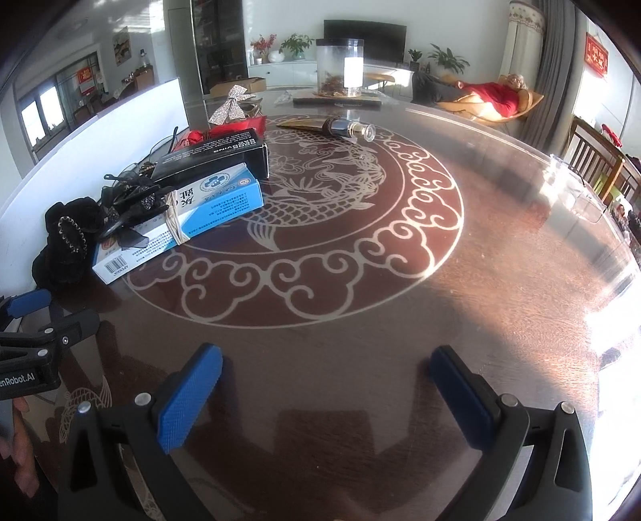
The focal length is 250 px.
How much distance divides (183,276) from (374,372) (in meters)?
0.13

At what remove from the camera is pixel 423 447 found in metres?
0.09

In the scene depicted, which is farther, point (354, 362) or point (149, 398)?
point (354, 362)

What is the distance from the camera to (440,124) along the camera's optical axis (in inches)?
12.82

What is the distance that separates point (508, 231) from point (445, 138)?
0.634ft

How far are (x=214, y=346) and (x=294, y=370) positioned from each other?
0.04m

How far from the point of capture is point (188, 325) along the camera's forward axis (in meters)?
0.12

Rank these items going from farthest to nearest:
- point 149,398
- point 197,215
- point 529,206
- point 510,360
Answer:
point 529,206, point 197,215, point 510,360, point 149,398

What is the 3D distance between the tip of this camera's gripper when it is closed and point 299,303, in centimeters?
2.6

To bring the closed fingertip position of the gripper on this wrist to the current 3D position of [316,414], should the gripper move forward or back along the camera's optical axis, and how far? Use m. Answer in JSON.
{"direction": "back", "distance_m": 0.031}

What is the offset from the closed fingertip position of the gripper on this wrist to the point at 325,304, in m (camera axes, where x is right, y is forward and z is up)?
(0.000, 0.002, 0.021)

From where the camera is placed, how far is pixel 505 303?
12.9 centimetres

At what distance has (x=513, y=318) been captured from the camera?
12.3 cm

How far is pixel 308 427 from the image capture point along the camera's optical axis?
0.09m

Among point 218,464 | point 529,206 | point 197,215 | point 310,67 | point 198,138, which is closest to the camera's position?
point 218,464

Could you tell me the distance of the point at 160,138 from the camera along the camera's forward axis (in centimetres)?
28.8

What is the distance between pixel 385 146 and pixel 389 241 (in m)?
0.15

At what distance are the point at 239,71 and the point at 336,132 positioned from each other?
3.25 m

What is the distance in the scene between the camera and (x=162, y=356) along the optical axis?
0.362 ft

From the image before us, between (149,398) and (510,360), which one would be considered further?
(510,360)

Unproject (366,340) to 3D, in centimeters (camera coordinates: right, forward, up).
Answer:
(2.1, 11.9, -3.2)

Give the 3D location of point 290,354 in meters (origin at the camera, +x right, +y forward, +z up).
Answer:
(-0.017, 0.115, -0.038)

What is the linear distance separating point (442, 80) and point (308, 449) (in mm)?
2225

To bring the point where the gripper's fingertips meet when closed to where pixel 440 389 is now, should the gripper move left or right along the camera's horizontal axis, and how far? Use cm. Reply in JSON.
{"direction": "right", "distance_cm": 5.1}

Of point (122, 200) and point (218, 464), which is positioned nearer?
point (218, 464)

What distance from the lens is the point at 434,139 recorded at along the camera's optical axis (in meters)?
0.28

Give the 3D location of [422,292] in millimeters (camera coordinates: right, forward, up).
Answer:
(57, 135, -10)
